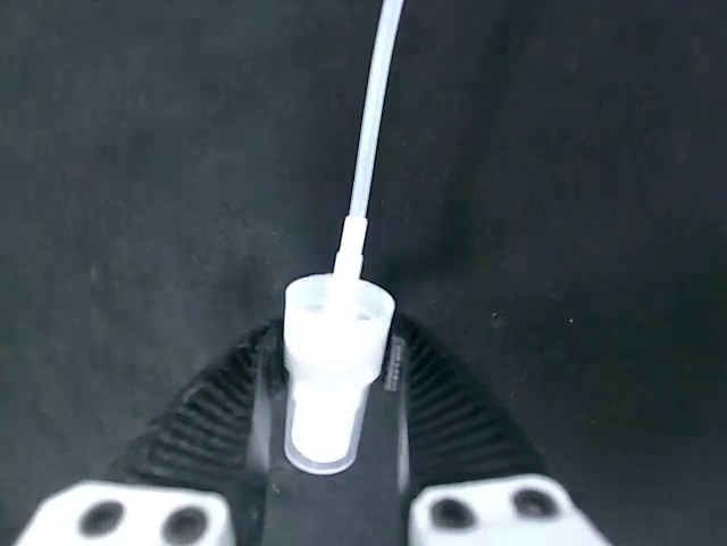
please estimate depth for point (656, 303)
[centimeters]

about 13.5 cm

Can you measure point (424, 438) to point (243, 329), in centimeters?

about 6.9 cm

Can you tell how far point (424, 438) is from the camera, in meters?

about 0.092 m

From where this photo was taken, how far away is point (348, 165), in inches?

about 5.0 in

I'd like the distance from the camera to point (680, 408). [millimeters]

about 144 mm

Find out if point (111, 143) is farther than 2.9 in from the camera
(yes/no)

yes

